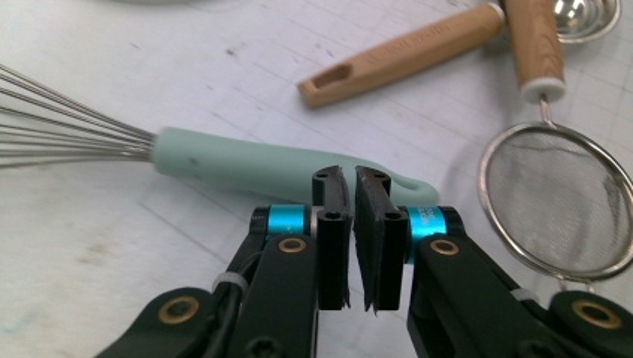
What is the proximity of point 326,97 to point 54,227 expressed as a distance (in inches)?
5.69

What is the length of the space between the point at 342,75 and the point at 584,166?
0.405ft

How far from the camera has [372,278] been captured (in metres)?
0.07

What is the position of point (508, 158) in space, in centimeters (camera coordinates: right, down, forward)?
(10.0, -1.0, 16.8)

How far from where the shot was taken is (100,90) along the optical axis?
17.9 cm

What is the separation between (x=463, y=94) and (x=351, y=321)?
13.6cm

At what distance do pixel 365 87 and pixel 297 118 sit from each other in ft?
0.13

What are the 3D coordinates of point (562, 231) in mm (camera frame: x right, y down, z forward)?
(118, 26, 155)

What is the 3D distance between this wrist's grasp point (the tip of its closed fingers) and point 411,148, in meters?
0.07

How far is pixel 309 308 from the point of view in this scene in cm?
5.2

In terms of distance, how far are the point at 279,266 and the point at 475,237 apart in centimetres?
12.4

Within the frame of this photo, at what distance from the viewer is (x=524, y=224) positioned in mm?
156

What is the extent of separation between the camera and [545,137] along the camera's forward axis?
0.490 feet

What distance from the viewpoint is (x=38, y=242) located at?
0.485 feet

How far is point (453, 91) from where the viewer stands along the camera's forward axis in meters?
0.18

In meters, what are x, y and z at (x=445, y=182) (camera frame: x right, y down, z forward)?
(0.065, 0.002, 0.163)

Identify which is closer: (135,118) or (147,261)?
(147,261)

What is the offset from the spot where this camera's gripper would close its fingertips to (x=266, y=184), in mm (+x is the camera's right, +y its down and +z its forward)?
(-32, -5, 29)

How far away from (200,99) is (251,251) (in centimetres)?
13.1

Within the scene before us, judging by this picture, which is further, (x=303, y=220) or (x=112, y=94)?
(x=112, y=94)

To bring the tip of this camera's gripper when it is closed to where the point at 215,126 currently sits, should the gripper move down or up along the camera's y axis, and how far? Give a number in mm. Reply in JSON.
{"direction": "up", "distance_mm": 35}

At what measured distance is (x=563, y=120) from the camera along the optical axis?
7.01 inches

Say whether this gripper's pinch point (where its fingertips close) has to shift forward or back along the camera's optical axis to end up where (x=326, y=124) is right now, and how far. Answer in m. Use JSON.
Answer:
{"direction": "forward", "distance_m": 0.060}

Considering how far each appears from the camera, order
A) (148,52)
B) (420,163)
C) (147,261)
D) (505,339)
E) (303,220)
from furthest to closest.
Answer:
(148,52) → (420,163) → (147,261) → (303,220) → (505,339)

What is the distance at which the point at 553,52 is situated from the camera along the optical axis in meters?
0.15

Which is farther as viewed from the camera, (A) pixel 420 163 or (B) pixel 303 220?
(A) pixel 420 163

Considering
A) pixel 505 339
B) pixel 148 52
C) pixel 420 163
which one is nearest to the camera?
pixel 505 339
